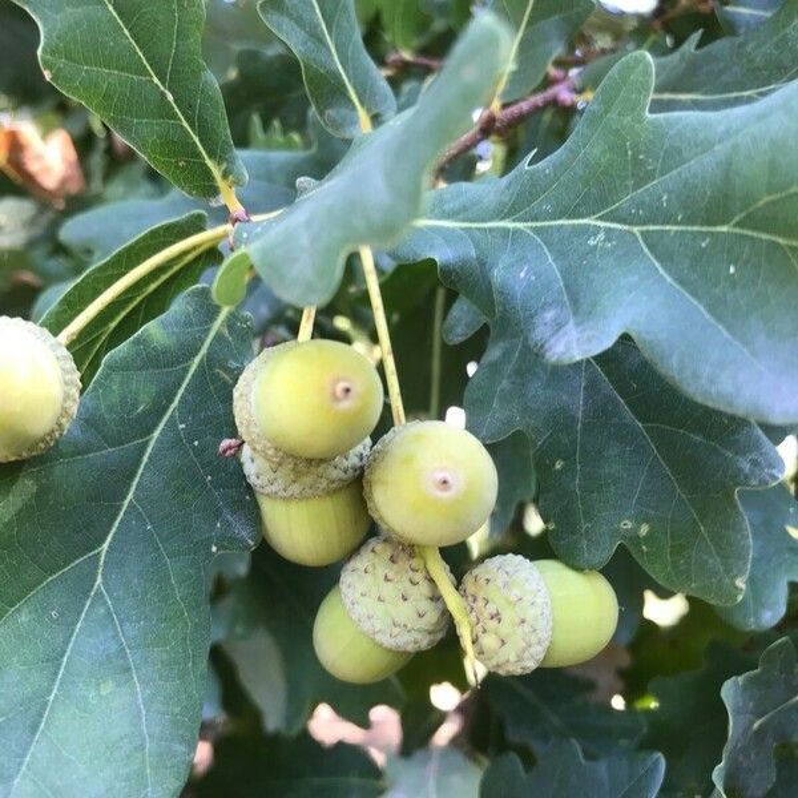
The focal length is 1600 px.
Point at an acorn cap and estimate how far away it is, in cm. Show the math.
Location: (302, 472)
Edges: (245, 475), (362, 468)
Apparent size = √((362 − 245)² + (475 − 468)²) = 117 px
Real size ≈ 1.7 cm
Distance from the camera = focal length × real size / apparent size = 1600 × 1.7 / 117 = 23.2 cm
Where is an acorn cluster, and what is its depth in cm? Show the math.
Location: (407, 514)
Edges: (242, 378), (564, 665)
Apparent size = √((564 − 242)² + (665 − 378)²) = 431 px
Real size ≈ 6.3 cm
Distance from the camera = focal length × real size / apparent size = 1600 × 6.3 / 431 = 23.4 cm
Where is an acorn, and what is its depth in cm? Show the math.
Location: (536, 613)
Edges: (467, 608), (616, 620)
Apparent size = √((616 − 467)² + (620 − 608)²) = 149 px
Real size ≈ 2.2 cm
Distance from the camera = focal length × real size / apparent size = 1600 × 2.2 / 149 = 23.6 cm
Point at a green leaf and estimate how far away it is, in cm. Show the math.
Location: (628, 463)
Edges: (484, 359), (750, 551)
Apparent size = √((750 − 484)² + (551 − 359)²) = 328 px
Real size ≈ 5.1 cm
Distance from the camera = focal length × real size / apparent size = 1600 × 5.1 / 328 = 24.9 cm
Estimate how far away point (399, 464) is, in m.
0.223
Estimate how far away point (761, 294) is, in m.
0.210
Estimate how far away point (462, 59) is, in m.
0.178
